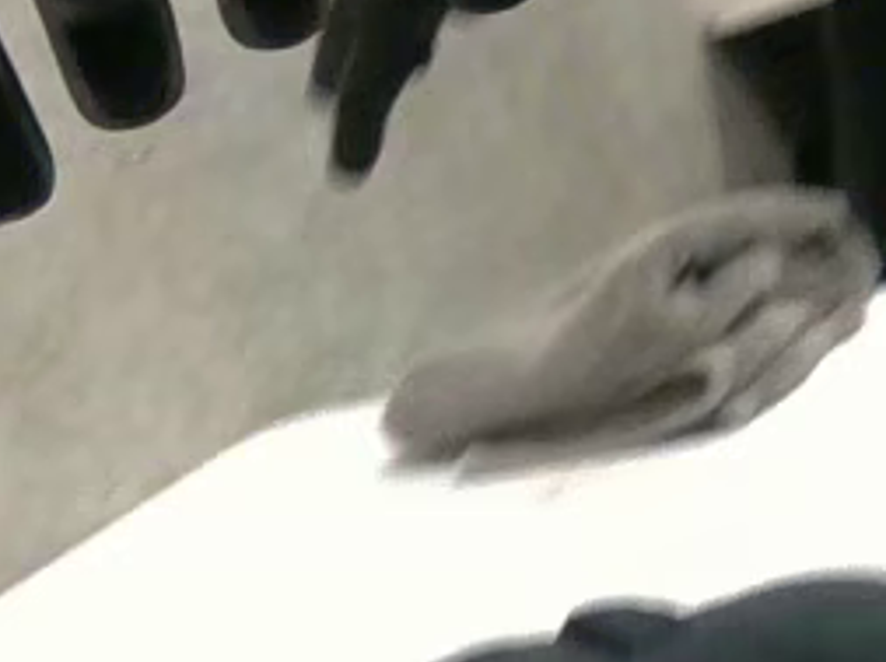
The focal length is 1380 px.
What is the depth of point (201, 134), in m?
0.998
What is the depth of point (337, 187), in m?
1.117
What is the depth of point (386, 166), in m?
1.179
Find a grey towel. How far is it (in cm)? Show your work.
Location: (702, 323)
Edge pixels: (593, 274), (685, 431)
Span in the image = √((685 − 593)² + (431 − 274)²) = 182 px
Physical span ≈ 8.3 cm
Distance from the camera = focal length × physical span / span in the image = 1380 × 8.3 / 182 = 62.9 cm
